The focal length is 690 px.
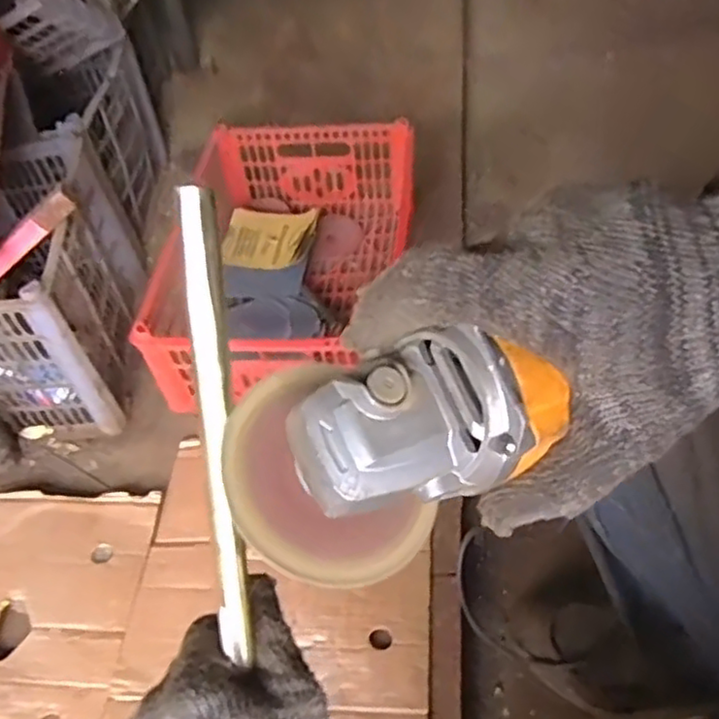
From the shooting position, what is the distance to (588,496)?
25.4cm

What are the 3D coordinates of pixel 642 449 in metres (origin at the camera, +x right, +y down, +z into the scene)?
(0.103, 0.033, 0.247)

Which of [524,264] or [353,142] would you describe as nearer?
[524,264]

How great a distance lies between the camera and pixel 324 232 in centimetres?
114.9

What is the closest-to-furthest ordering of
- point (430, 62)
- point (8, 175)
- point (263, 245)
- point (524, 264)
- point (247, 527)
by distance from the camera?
point (524, 264)
point (247, 527)
point (8, 175)
point (263, 245)
point (430, 62)

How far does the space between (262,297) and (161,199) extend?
299 mm

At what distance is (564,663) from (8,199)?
90.2cm

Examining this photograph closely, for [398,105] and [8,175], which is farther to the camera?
[398,105]

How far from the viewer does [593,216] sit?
9.80 inches

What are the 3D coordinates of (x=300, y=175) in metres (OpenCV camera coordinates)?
(-0.093, -0.285, 1.111)

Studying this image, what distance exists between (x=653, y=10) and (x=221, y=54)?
2.967 ft

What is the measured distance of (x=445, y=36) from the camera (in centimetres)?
144.1

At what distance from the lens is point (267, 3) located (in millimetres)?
1575

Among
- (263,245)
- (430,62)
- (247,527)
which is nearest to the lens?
(247,527)

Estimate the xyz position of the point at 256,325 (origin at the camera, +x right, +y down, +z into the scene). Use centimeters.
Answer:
(-13.9, -4.4, 94.0)

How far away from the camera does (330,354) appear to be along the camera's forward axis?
2.660ft

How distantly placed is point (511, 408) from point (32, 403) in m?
0.78

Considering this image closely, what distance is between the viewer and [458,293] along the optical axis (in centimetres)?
23.4

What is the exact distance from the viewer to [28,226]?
796 mm

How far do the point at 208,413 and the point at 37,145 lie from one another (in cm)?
77.3

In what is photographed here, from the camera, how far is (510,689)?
26.79 inches

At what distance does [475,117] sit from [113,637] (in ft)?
3.35

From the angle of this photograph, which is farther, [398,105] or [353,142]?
[398,105]
